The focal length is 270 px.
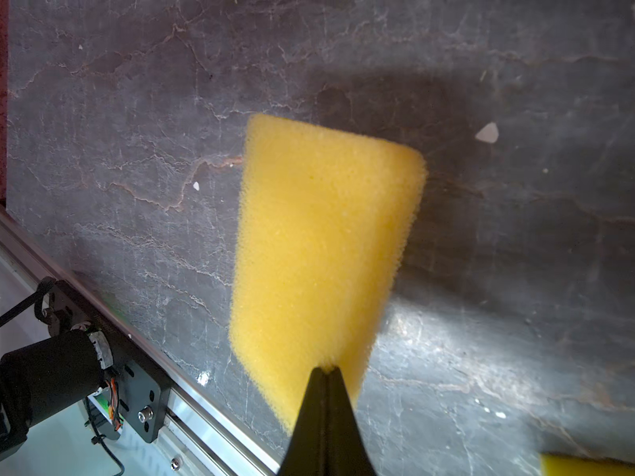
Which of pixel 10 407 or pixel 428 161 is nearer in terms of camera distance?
pixel 428 161

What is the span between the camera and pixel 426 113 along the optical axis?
0.132 meters

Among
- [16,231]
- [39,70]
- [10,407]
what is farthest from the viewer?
[16,231]

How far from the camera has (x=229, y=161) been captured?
0.190 m

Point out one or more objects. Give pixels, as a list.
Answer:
- long yellow sponge (316, 247)

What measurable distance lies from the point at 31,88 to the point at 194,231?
28.5 cm

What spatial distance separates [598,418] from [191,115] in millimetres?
283

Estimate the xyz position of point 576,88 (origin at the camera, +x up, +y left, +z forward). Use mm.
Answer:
(57, -106, 107)

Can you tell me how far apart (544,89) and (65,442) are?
569mm

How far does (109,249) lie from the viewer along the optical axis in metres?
0.271

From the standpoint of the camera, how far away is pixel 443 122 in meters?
0.129

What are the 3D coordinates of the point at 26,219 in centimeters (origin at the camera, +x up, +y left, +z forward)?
(2.2, 37.0, 34.5)

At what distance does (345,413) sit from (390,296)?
0.282 ft

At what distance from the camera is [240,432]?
8.63 inches

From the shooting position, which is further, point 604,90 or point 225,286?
point 225,286

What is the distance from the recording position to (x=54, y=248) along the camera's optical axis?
322mm

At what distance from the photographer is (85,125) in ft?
0.862

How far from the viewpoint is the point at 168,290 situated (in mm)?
237
